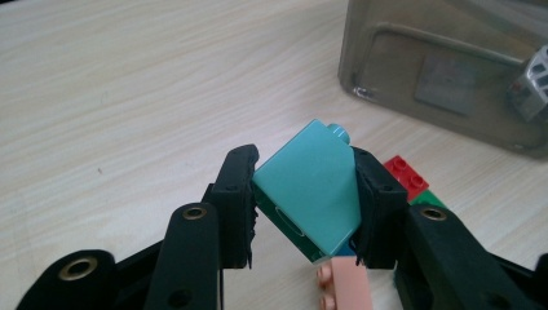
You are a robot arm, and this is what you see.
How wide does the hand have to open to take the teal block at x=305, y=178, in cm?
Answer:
approx. 3.4 centimeters
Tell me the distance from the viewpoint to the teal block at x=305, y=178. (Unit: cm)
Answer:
approx. 9.1 centimeters
